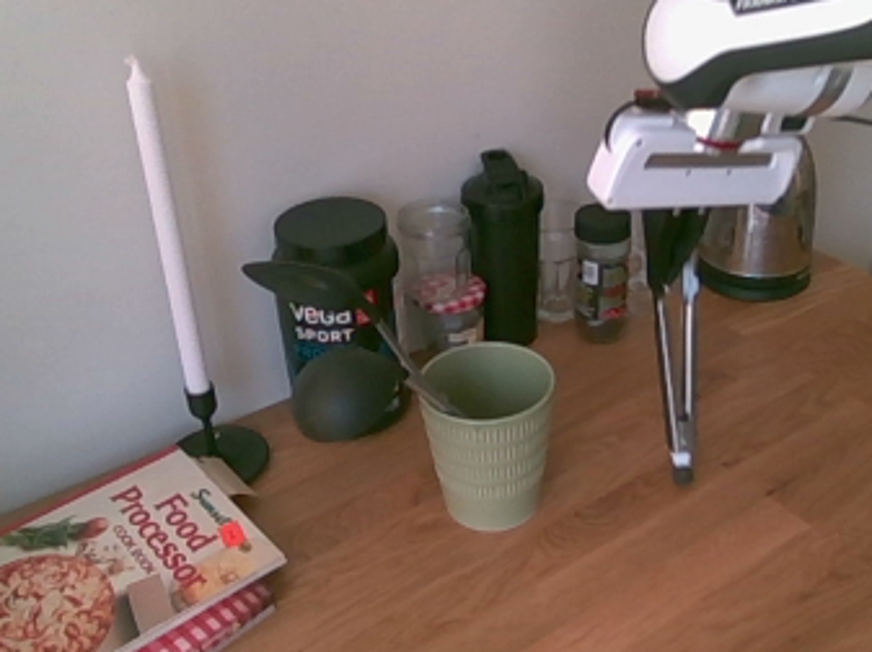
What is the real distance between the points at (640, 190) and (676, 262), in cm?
10.9
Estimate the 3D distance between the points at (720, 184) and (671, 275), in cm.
9.9
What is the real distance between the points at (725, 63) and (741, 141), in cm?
20.3
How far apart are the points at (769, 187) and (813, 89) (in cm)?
21.2
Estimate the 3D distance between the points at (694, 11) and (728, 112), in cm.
16.0
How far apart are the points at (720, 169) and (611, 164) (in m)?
0.109
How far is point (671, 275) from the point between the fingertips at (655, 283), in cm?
2.0
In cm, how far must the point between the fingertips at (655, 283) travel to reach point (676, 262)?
3.2
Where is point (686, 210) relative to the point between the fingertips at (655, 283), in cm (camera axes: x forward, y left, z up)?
-5.5, -2.0, 6.3
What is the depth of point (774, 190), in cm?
91.6
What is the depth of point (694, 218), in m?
0.905
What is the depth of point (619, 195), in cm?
84.0
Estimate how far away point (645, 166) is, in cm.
83.4
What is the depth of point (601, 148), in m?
0.836
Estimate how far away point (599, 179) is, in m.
0.838
